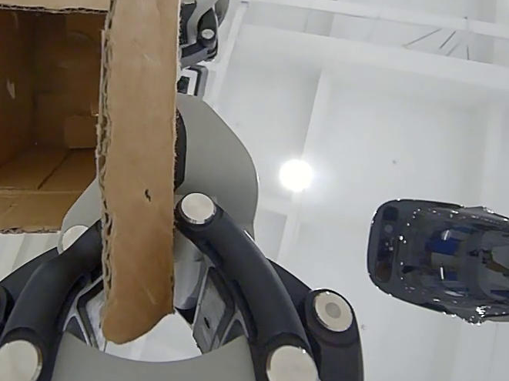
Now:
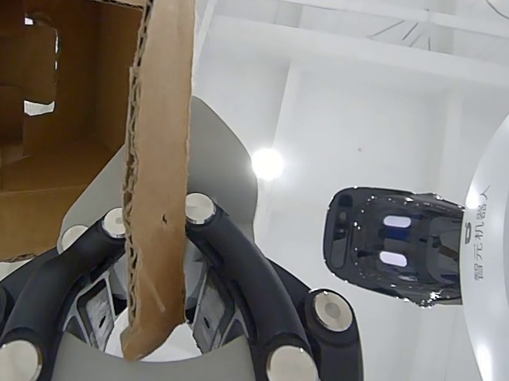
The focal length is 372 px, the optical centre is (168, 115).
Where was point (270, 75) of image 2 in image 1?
[299, 84]
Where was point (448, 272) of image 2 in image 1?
[498, 287]
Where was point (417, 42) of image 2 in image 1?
[455, 51]
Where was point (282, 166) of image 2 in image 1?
[312, 177]
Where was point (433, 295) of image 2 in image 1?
[480, 311]
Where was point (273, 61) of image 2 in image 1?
[302, 70]
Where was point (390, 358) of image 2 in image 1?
[423, 380]
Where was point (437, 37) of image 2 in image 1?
[474, 46]
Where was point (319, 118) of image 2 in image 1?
[349, 129]
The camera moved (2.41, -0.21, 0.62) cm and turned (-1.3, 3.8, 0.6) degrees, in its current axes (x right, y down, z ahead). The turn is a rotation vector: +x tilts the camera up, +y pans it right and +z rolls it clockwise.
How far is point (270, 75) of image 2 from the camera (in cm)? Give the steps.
In image 1: (299, 84)
Lens distortion: small
With the camera's turn undone = (299, 84) rotated by (1.3, -3.8, -0.6) degrees = (272, 75)
Disparity in x = 272 - 270 = 2 px, too small to triangulate
Depth: about 375.5 cm
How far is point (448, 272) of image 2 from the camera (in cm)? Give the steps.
In image 1: (498, 287)
Lens distortion: too large to triangulate
Depth: about 44.1 cm
